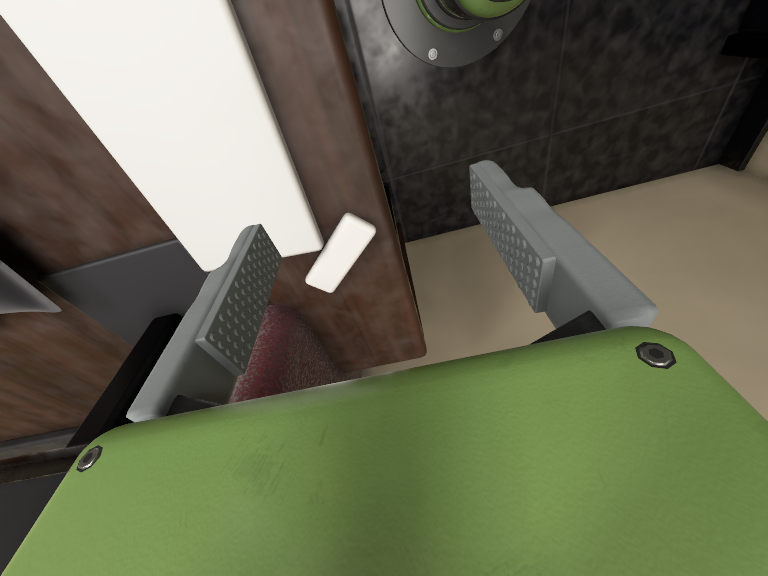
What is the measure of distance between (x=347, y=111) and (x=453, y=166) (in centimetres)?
89.6

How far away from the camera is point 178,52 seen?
0.253 metres

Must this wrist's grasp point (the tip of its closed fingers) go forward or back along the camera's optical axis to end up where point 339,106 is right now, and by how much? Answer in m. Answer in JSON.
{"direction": "forward", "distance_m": 0.167}

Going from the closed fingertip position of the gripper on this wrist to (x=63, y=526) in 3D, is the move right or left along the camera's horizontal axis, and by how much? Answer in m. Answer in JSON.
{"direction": "left", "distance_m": 0.041}

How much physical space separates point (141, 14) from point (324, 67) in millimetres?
147

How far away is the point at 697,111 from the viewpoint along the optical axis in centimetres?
103.4

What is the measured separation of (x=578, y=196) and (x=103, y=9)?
1.455m

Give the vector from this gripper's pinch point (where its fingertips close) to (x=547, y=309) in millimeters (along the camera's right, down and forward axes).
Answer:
(58, 42, -53)

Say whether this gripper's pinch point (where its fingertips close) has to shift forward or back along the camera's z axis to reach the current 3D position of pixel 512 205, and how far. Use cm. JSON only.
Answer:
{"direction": "back", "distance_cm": 4.4}

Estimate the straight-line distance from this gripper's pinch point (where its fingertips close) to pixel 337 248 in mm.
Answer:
275

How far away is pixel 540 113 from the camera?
1.005 metres

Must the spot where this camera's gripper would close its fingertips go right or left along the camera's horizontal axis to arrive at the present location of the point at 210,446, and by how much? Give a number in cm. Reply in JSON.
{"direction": "left", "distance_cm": 2.0}

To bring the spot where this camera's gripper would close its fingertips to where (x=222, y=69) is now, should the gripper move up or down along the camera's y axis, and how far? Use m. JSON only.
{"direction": "up", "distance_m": 0.162}

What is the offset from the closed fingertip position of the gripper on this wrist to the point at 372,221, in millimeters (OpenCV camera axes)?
(-8, -57, 263)

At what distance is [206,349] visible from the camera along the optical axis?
92 mm

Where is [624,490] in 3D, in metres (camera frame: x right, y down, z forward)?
(0.026, 0.022, 0.032)

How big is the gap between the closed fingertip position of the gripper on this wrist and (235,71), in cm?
23.9

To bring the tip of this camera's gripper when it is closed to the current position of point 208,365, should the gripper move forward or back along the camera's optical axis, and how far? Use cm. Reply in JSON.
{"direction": "back", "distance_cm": 4.9}

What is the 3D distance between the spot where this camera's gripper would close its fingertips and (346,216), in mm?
250

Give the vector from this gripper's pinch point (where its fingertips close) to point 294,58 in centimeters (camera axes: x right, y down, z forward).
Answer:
(-7.8, -18.5, 13.8)
